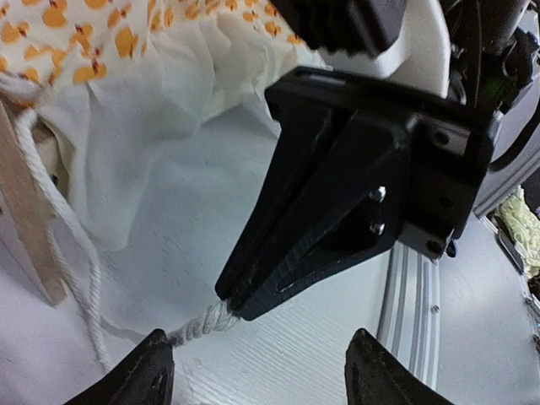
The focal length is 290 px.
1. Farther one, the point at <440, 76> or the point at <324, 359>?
the point at <324, 359>
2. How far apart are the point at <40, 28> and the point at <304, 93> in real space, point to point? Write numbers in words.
one hundred thirty-four millimetres
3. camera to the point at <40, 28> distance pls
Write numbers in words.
ninety-five millimetres
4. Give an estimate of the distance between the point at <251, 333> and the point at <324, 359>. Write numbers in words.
seventy-one millimetres
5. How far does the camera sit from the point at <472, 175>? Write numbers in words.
eighty-five millimetres
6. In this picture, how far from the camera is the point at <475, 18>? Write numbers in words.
eighty-nine millimetres
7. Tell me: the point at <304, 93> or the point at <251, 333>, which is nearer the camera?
the point at <304, 93>
